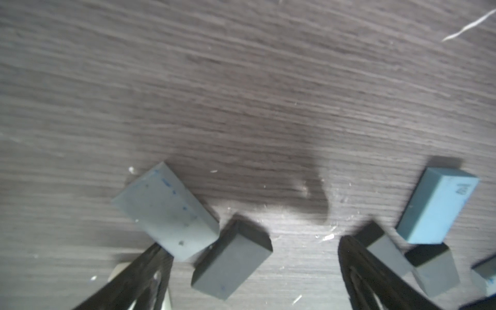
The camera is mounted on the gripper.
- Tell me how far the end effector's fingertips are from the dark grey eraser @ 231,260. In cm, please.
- 1.3 centimeters
